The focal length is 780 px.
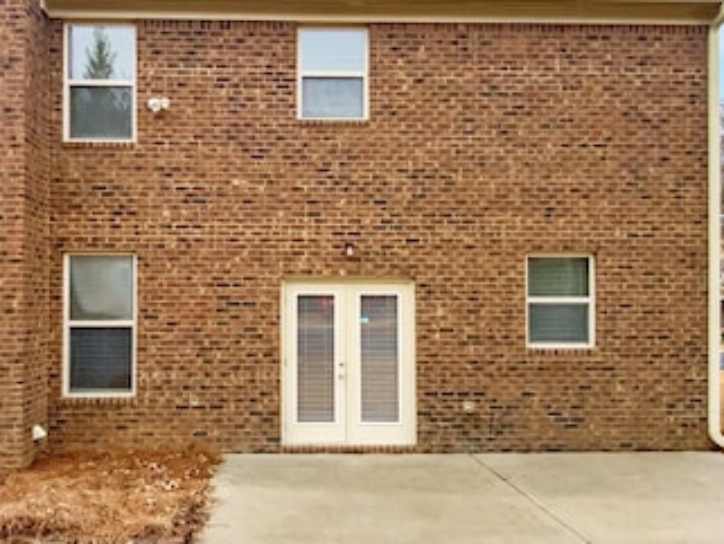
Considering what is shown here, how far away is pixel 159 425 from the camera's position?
29.9 feet

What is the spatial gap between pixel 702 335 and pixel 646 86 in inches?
121

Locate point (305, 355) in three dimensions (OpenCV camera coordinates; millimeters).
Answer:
(-691, 967, 9479)

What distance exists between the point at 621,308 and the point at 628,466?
1810 millimetres

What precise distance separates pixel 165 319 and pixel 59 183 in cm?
201

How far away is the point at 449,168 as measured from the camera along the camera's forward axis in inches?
373

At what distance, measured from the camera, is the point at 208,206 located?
9.07m

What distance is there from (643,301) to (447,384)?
8.49ft

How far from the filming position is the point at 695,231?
393 inches

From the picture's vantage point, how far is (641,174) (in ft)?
32.2

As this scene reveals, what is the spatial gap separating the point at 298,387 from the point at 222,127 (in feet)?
10.5

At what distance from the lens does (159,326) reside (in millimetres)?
9061

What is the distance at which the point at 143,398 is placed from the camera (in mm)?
9060

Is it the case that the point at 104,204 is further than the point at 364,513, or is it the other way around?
the point at 104,204

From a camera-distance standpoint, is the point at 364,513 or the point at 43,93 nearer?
the point at 364,513

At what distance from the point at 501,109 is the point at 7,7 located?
5.75m

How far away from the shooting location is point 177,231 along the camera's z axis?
9.03 m

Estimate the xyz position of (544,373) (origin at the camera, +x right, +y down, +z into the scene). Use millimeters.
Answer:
(2136, 1164, 9780)

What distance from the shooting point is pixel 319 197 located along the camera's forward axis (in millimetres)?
9264

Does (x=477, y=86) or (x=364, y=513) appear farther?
(x=477, y=86)

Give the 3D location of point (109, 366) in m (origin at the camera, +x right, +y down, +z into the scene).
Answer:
(-2.95, 1.09, 9.07)
